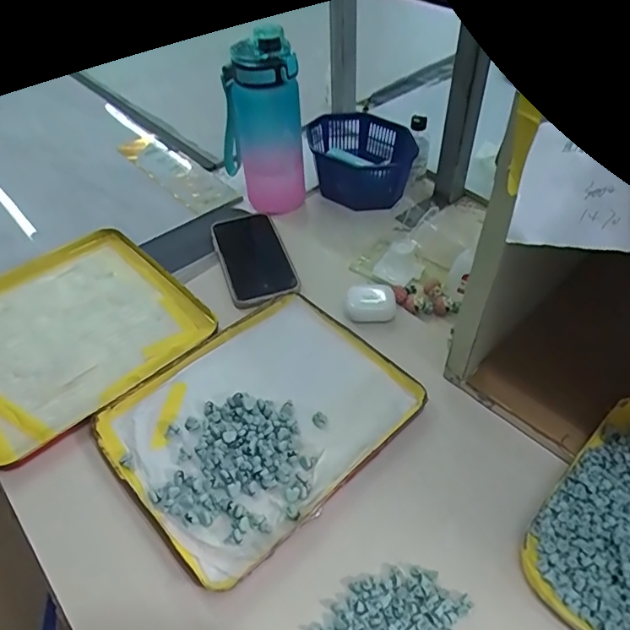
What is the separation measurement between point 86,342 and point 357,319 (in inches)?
11.14

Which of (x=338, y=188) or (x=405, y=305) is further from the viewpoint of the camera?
(x=338, y=188)

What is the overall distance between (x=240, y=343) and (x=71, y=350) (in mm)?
172

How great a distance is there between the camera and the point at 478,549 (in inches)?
15.19

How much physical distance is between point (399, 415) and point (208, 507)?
0.180 meters

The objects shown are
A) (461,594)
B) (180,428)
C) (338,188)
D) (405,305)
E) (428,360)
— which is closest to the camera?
(461,594)

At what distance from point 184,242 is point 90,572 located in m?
0.418

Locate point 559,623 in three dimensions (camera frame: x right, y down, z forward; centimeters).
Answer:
(16.5, 20.8, 35.2)

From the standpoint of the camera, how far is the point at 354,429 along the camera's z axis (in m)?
0.458

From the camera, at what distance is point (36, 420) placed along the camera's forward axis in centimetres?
48.4

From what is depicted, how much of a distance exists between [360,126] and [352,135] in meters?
0.025

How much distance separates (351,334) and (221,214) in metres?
0.286

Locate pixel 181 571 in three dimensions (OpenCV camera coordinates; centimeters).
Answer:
(-10.1, 19.3, 39.1)

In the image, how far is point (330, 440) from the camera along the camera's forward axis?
455mm

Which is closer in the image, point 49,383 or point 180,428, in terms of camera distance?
point 180,428

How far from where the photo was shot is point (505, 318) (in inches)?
19.00

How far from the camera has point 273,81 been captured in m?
0.616

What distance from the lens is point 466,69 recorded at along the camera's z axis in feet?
1.975

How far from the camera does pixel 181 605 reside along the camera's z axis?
0.373 meters

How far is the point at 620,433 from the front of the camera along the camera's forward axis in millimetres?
438

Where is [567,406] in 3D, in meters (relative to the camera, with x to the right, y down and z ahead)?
(0.253, 0.092, 0.520)

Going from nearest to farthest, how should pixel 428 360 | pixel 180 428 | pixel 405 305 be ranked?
1. pixel 180 428
2. pixel 428 360
3. pixel 405 305

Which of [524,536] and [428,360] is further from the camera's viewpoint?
[428,360]
